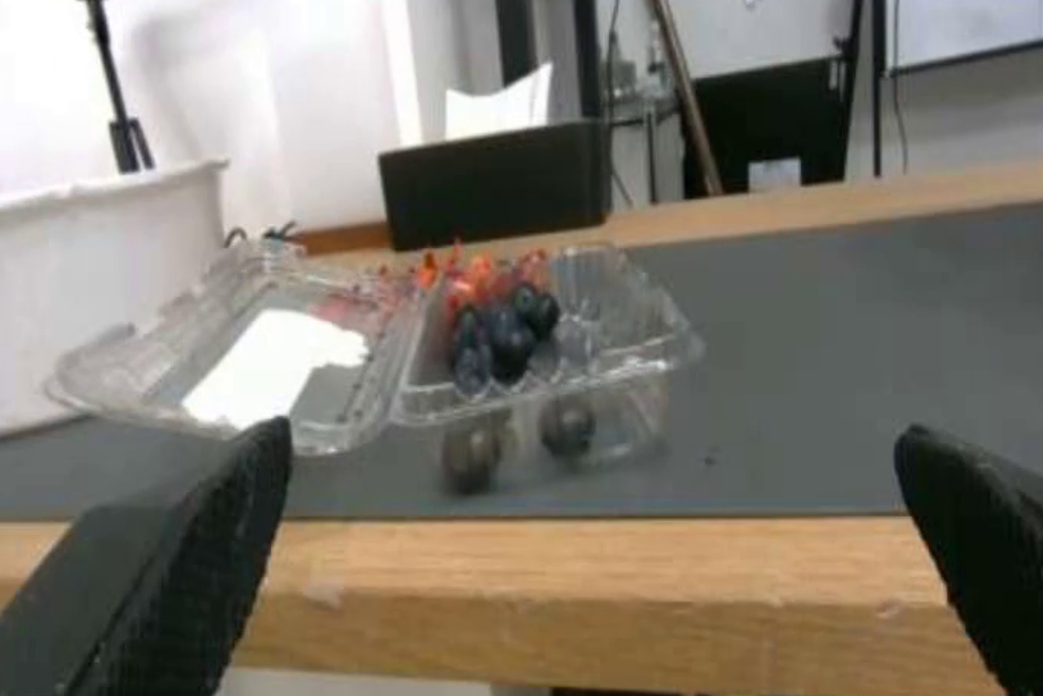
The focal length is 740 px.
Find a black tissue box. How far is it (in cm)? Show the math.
Position in the image: (529, 180)
Edge pixels: (385, 202), (605, 170)
Apparent span = sqrt((605 - 385)^2 + (202 - 170)^2) = 222 px
True span: about 21.9 cm
Depth = focal length * true span / apparent span = 740 * 21.9 / 222 = 73.0 cm
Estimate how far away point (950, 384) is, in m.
0.23
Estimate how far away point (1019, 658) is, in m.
0.09
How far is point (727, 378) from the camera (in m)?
0.27
